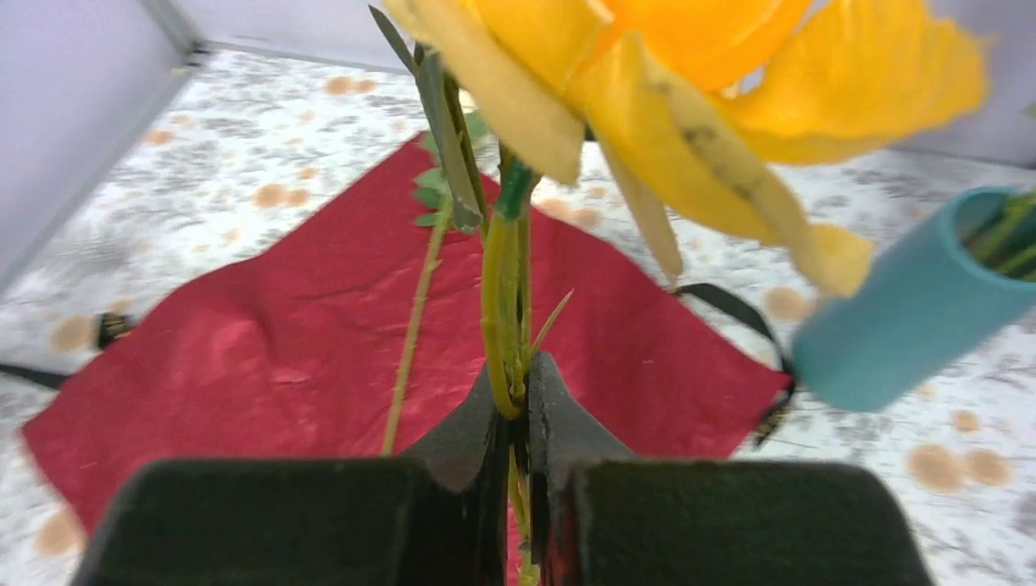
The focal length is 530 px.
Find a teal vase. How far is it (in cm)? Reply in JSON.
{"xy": [916, 305], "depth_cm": 33.2}
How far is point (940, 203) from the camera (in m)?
0.559
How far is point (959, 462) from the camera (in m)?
0.440
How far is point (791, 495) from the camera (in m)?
0.032
